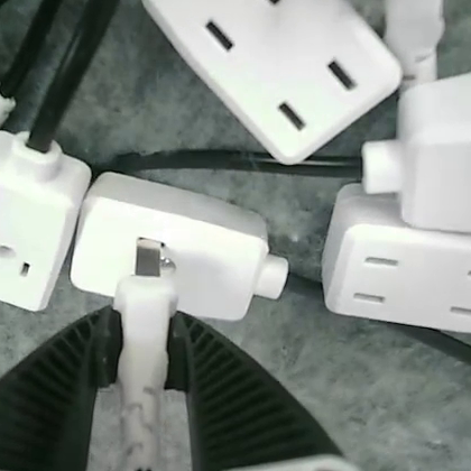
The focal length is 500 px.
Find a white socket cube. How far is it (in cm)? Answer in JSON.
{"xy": [14, 227], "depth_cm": 13.8}
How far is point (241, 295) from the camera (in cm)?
14.6
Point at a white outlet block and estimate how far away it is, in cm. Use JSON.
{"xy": [182, 250], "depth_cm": 14.0}
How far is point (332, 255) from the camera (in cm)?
13.8
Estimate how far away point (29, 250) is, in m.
0.142
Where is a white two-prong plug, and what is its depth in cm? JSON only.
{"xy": [140, 351], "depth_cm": 11.6}
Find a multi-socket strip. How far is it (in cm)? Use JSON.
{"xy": [271, 39], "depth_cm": 11.1}
